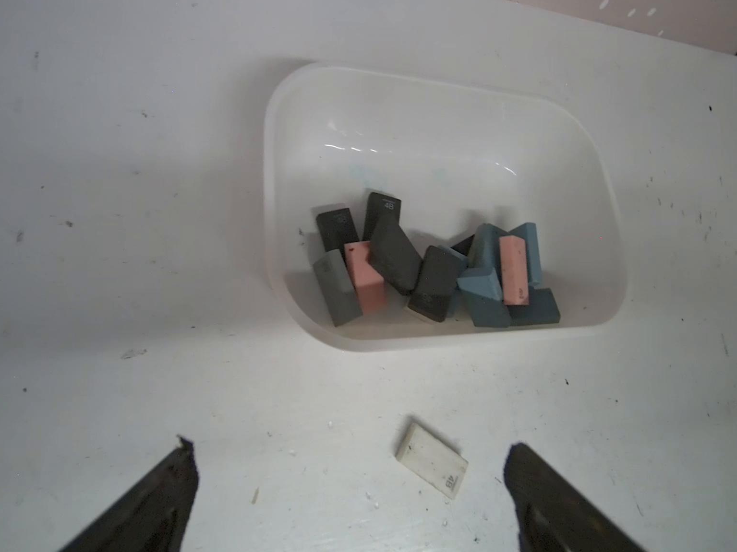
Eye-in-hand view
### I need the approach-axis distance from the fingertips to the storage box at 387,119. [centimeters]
19.8 centimeters

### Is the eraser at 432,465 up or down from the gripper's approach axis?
down

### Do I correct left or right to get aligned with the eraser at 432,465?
right

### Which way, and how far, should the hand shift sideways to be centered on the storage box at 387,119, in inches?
right 1.2 inches

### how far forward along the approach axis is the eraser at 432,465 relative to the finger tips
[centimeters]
7.4 centimeters

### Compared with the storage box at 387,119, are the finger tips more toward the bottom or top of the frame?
bottom

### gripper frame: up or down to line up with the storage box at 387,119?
up

